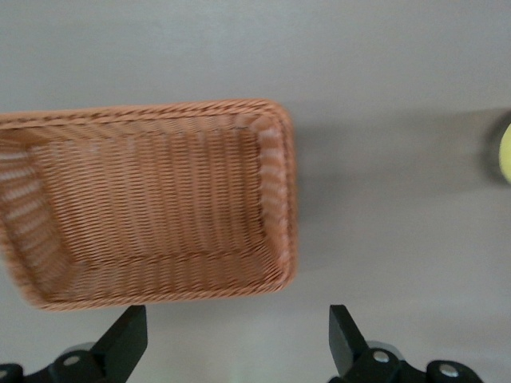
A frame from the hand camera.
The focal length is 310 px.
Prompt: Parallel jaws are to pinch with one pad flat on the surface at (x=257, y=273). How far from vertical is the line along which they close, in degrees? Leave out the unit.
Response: 66

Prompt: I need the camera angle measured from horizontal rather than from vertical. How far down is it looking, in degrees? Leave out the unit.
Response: 70

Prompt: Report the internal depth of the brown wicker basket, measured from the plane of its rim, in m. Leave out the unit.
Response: 0.056

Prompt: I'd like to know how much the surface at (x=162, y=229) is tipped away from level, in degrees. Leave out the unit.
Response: 1

